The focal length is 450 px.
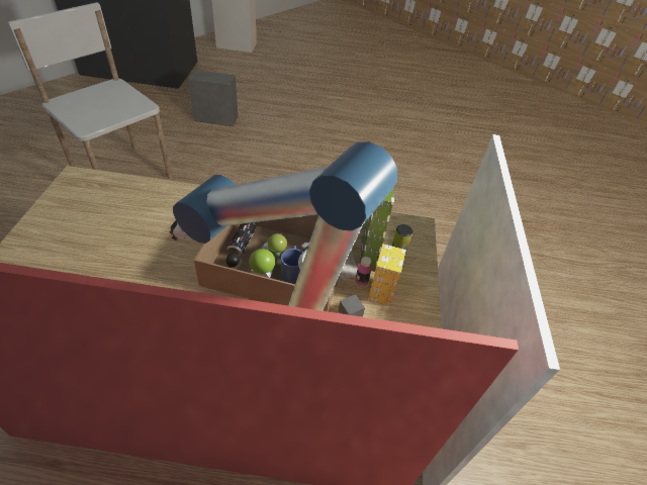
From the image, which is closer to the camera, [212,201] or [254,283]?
[212,201]

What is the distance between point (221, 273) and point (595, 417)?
164.1 centimetres

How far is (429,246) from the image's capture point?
61.42 inches

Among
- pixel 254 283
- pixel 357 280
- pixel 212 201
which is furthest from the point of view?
pixel 357 280

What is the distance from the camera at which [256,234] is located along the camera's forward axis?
5.001 ft

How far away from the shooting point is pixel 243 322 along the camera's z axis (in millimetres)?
871

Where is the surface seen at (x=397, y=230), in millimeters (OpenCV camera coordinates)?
(234, -37, 1410)

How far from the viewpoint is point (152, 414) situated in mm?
1289

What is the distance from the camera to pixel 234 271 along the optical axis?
1267 millimetres

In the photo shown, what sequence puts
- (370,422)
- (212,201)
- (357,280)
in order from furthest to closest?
1. (357,280)
2. (370,422)
3. (212,201)

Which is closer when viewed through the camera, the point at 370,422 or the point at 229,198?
the point at 229,198

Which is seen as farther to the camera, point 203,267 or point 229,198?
point 203,267

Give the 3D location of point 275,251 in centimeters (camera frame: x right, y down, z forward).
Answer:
(-14.7, 2.6, 137.5)

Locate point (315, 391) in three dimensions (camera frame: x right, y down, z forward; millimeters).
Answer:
(-18, 349, 1048)

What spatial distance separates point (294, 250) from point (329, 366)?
1.650 feet

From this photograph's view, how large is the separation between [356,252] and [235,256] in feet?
1.325

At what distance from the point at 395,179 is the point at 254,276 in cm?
65.4

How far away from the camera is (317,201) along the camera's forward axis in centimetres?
69.6

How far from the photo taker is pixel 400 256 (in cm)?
129.1

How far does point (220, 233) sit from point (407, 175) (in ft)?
5.599

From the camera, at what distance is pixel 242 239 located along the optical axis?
143.6 cm

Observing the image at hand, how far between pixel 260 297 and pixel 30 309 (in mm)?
577

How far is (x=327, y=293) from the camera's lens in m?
0.910
